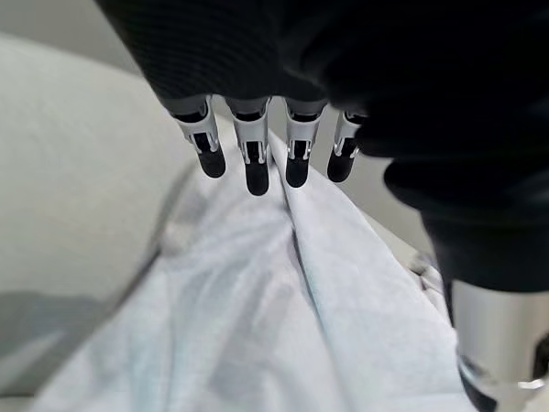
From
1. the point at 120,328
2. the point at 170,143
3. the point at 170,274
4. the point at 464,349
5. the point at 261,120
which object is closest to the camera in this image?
the point at 464,349

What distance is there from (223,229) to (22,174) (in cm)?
13.8

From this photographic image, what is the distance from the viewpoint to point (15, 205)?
7.54 inches

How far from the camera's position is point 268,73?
2.94 inches

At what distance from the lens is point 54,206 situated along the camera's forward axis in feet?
0.668

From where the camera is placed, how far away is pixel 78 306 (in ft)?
0.695

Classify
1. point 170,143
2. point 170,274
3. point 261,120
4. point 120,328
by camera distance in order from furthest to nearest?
point 170,143
point 170,274
point 120,328
point 261,120

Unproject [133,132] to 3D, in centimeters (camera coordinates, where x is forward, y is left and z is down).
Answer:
(23.8, 11.5, -6.0)

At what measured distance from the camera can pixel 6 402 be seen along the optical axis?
19.6cm

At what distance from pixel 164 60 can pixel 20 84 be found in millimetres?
200

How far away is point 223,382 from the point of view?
0.158 m

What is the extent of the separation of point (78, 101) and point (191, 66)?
0.654ft

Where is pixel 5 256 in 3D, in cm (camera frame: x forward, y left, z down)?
(18.8, 17.8, 3.4)

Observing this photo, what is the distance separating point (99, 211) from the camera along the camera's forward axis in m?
0.218

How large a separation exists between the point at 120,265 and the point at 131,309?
0.211 feet

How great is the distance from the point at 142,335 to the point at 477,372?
0.159m

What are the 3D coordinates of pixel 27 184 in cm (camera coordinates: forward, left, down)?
(19.6, 16.8, -1.4)

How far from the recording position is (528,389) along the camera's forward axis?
0.064 meters

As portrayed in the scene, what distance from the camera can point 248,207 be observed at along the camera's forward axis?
242 mm

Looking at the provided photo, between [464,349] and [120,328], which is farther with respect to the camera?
[120,328]

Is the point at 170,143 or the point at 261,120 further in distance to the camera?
the point at 170,143

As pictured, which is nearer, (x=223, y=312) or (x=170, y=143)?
(x=223, y=312)

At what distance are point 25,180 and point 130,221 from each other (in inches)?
2.74
